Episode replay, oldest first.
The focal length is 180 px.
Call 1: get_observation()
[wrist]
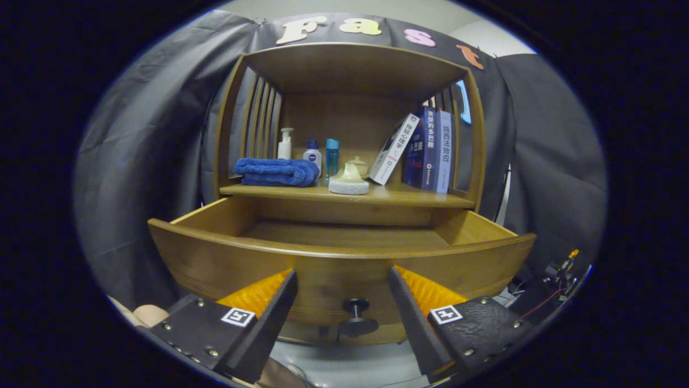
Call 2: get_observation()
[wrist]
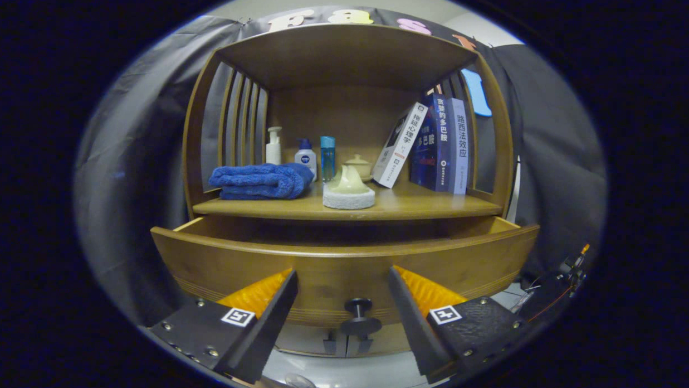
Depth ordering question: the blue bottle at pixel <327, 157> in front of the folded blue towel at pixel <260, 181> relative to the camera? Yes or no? No.
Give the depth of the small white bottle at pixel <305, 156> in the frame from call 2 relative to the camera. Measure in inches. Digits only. 19.0
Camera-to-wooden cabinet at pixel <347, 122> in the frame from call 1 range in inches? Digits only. 24.4
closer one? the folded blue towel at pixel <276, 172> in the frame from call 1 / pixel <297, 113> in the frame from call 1 folded blue towel at pixel <276, 172> in the frame from call 1
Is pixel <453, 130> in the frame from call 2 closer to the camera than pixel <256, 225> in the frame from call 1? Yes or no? Yes.
